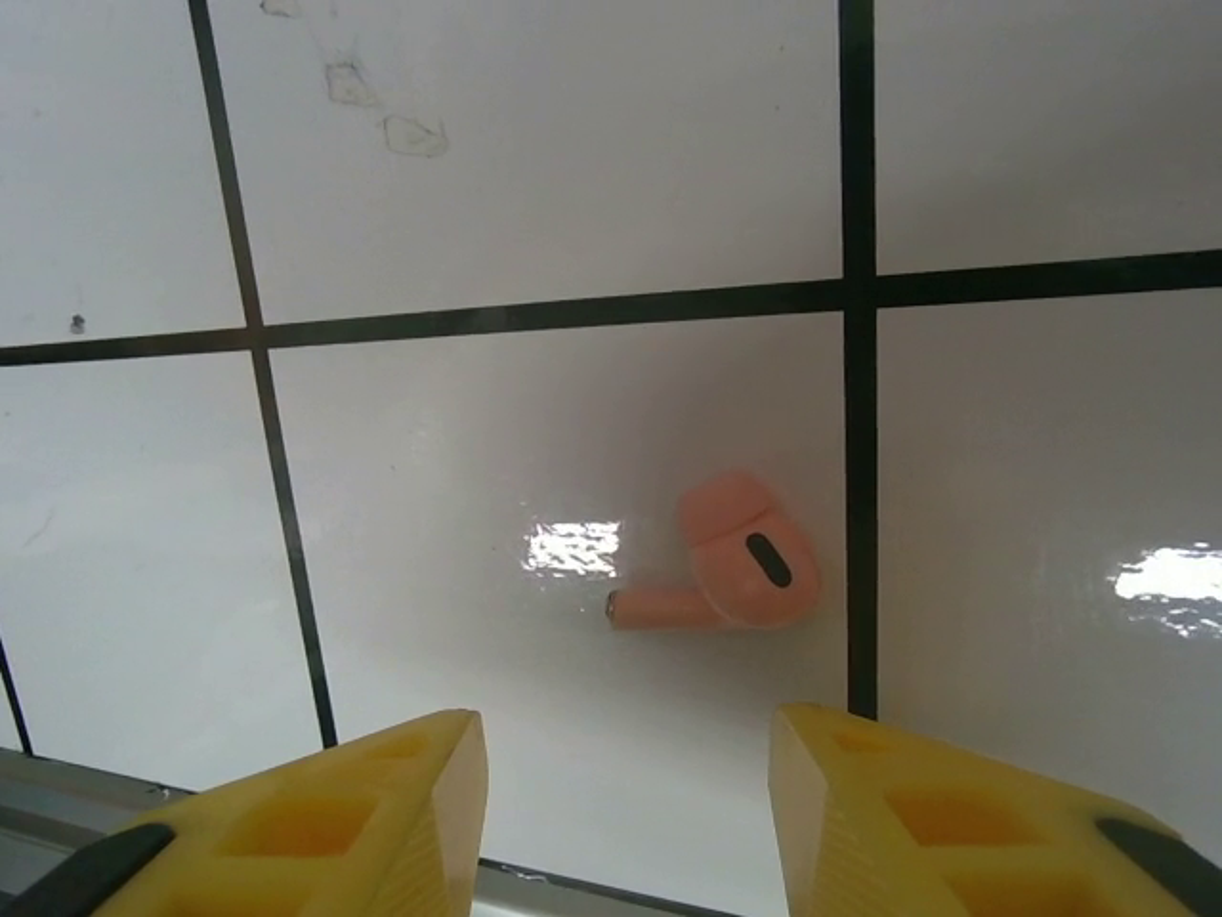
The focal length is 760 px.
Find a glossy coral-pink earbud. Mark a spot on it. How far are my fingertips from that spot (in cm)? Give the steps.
Where the fingertips would meet: pixel (627, 744), depth ~ 9.3 cm
Glossy coral-pink earbud: pixel (753, 558), depth ~ 10.7 cm
Ahead = object depth - fingertip depth = 10.7 - 9.3 = 1.4 cm
Right of the fingertips ~ 1.8 cm
Down from the fingertips ~ -2.1 cm
Straight-line distance = sqrt(ahead**2 + right**2 + down**2) = sqrt(1.4**2 + 1.8**2 + (-2.1)**2) = 3.1 cm
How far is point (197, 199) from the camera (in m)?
0.129
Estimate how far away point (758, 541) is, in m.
0.106
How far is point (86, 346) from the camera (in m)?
0.147
